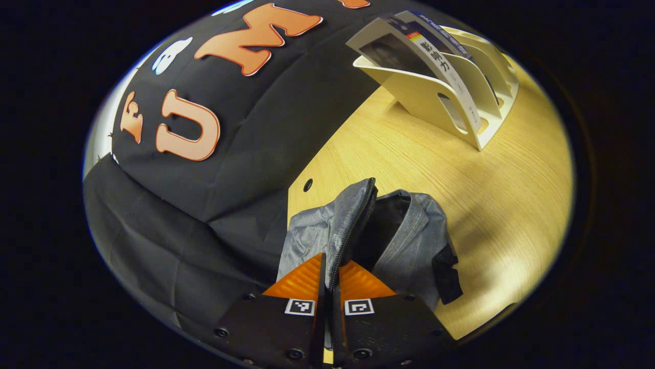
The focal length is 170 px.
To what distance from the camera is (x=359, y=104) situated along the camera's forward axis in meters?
0.541

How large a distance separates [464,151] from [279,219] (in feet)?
2.910

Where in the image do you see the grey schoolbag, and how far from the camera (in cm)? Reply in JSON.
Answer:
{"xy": [404, 240], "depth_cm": 16.1}

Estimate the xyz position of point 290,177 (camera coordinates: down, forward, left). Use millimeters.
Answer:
(-60, 728, 163)

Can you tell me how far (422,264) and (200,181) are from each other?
0.876 m

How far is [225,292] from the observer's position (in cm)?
51.3

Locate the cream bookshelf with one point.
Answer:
(450, 98)

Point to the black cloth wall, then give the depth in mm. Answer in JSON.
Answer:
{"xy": [245, 153], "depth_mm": 587}

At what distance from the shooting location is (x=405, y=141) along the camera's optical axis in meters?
0.302

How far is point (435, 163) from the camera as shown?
8.99 inches

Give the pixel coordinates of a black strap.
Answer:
(446,271)

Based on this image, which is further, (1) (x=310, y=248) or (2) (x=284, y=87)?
(2) (x=284, y=87)

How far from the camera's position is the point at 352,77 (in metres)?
0.453

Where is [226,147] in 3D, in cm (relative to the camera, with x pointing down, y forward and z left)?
(-18.7, 54.5, 40.0)

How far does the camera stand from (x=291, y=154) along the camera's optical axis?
2.118 feet

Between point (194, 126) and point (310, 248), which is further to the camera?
point (194, 126)

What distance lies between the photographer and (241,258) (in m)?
0.763

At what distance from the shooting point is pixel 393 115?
1.197 ft

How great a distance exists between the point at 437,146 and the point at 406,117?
0.468ft

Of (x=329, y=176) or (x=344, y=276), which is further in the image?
(x=329, y=176)

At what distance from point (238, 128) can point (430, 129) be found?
1.958 feet
